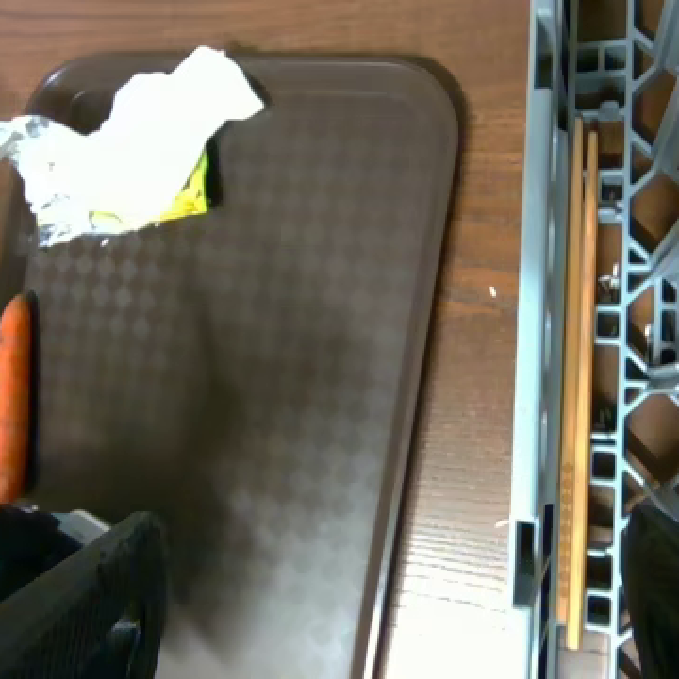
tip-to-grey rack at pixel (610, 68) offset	0.109 m to the right, then 0.066 m up, then 0.274 m forward
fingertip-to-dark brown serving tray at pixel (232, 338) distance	0.290 m
